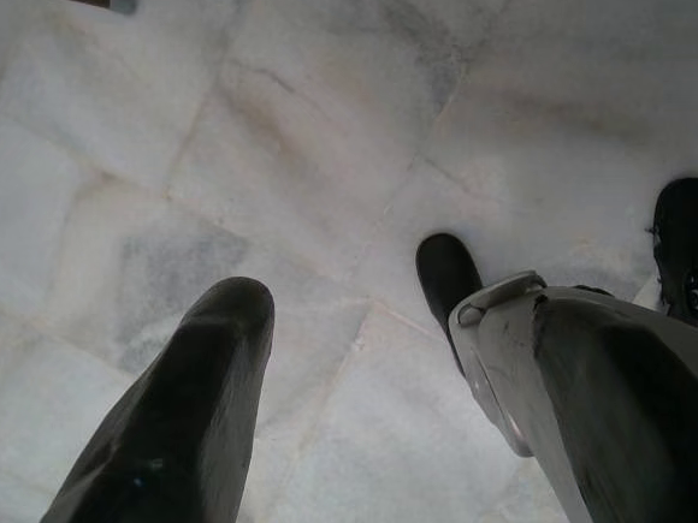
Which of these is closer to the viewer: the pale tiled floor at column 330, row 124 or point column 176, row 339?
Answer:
point column 176, row 339
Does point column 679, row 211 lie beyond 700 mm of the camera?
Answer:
no
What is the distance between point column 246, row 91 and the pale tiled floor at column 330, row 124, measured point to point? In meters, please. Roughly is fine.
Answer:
0.12
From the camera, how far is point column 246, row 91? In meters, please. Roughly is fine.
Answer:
0.64
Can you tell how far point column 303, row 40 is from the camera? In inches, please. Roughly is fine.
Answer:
24
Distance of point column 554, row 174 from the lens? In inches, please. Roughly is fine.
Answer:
23
